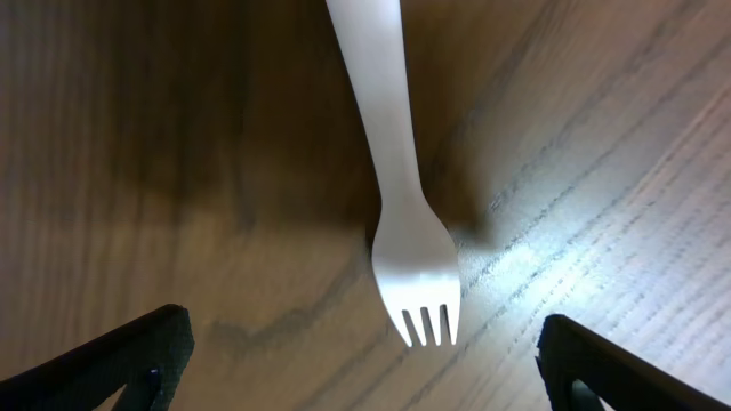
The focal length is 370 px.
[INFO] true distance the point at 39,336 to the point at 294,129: 6 inches.
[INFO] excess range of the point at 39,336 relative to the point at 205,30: 2 inches.
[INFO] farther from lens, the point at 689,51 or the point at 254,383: The point at 254,383.
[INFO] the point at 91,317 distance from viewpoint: 6 inches.
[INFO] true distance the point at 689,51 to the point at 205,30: 5 inches.
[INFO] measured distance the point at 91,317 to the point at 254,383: 3 inches.
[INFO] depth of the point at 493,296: 5 inches.
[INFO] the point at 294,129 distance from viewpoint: 4 inches.
